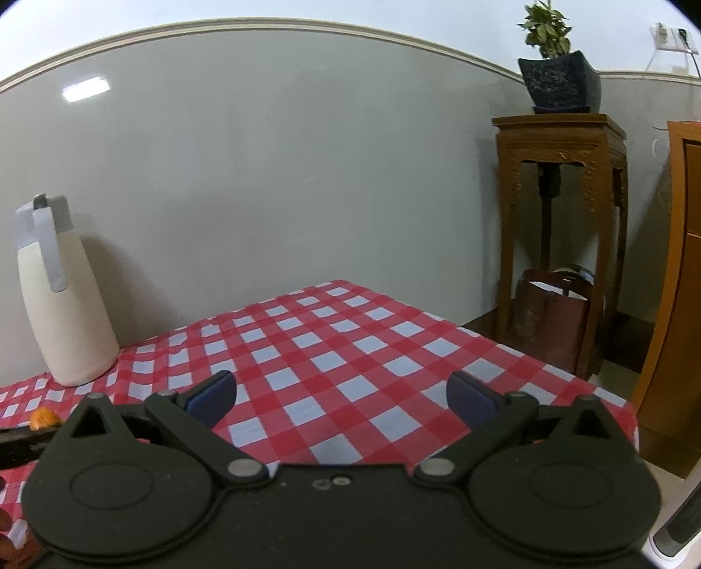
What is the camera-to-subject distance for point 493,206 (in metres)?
0.87

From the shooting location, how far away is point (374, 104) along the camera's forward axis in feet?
2.00

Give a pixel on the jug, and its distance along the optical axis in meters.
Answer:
(66, 298), 0.316 meters

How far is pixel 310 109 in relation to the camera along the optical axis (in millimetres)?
550

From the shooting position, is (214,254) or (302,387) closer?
(302,387)

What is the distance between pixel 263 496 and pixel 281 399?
0.27 m

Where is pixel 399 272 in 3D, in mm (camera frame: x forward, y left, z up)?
(743, -132, 57)

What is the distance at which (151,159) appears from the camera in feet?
1.44

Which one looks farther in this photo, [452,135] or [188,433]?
[452,135]

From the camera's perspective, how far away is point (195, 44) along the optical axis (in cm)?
40.8

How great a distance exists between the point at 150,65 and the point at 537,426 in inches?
25.92

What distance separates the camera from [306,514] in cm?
4.5

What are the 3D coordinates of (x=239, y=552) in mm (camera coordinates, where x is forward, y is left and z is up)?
(36, 15, -38)

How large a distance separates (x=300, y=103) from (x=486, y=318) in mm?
808

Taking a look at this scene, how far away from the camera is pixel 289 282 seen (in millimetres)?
615

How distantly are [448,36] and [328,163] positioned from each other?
1.878 feet

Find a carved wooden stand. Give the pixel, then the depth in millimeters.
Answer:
(602,212), 525 millimeters

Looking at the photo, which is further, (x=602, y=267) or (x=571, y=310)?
(x=571, y=310)

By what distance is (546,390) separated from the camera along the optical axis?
0.24 meters

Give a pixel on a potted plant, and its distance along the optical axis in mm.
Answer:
[557, 75], 517 mm
